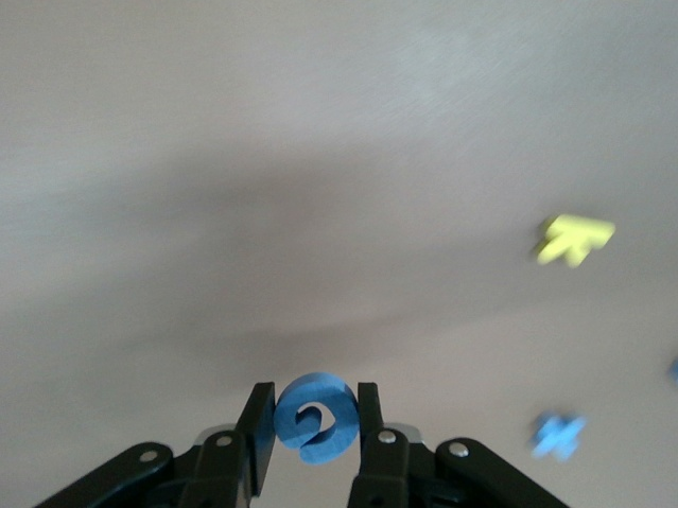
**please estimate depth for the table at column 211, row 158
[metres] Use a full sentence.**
The distance from the camera to the table at column 211, row 158 is 0.207 metres.

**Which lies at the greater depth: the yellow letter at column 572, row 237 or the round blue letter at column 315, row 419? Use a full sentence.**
When the yellow letter at column 572, row 237 and the round blue letter at column 315, row 419 are compared by camera distance, the farther is the yellow letter.

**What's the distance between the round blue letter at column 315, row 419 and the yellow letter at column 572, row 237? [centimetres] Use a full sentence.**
In the real scene, the round blue letter at column 315, row 419 and the yellow letter at column 572, row 237 are separated by 16.0 centimetres, point to point.

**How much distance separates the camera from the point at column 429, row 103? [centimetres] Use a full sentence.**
The camera is separated from the point at column 429, row 103 by 20.1 centimetres.

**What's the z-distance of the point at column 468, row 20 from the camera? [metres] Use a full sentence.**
Relative to the camera, the point at column 468, row 20 sits at a depth of 0.191 metres.

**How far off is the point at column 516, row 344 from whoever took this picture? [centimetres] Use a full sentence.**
The z-distance from the camera to the point at column 516, row 344 is 23.7 centimetres.

